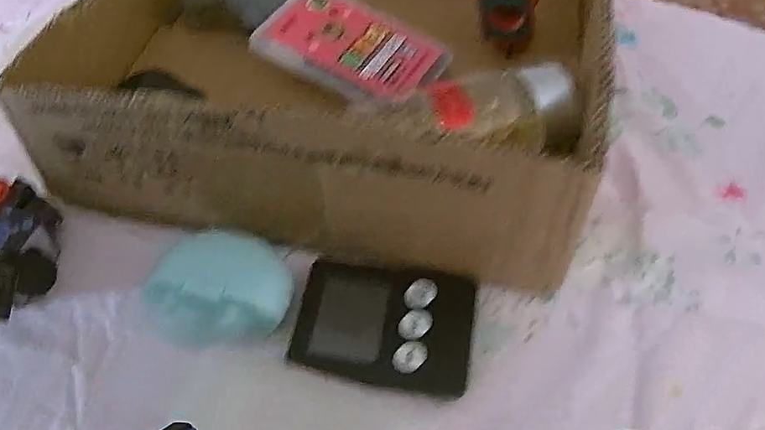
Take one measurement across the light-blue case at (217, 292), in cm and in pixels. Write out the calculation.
Physical span ≈ 4.5 cm
Opposite edges: (213, 230), (222, 343)
Span in the image = √((222 − 213)² + (343 − 230)²) = 113 px
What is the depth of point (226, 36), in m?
0.33
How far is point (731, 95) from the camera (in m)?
0.34
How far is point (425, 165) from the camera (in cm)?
20.4
